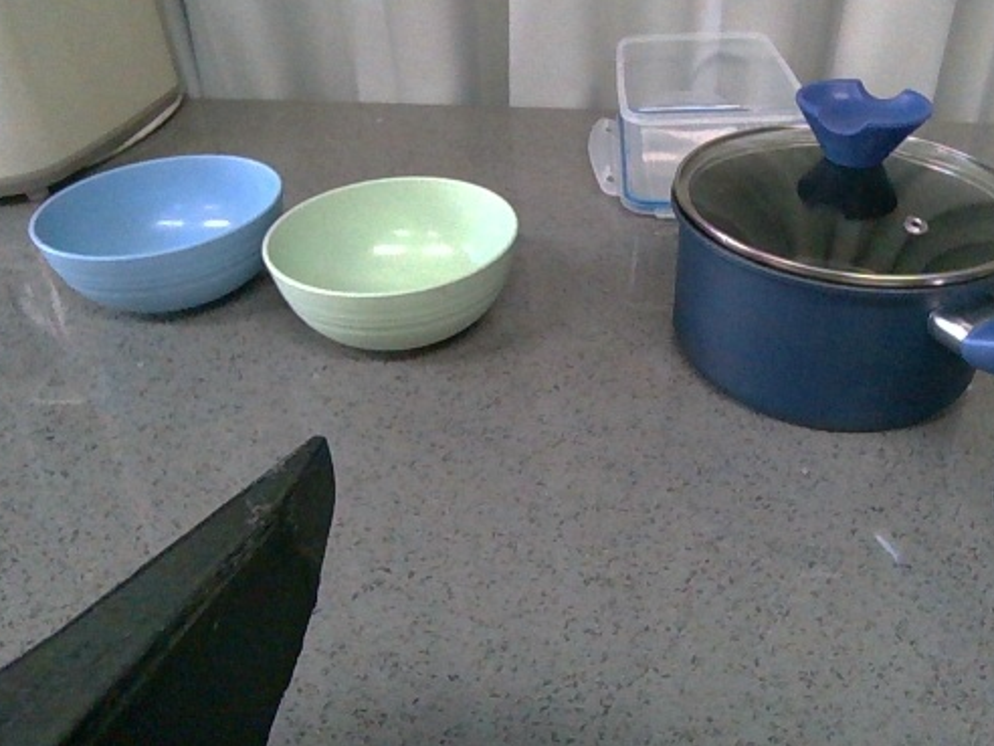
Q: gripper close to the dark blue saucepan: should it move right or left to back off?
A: Left.
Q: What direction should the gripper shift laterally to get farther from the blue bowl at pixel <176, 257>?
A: Right.
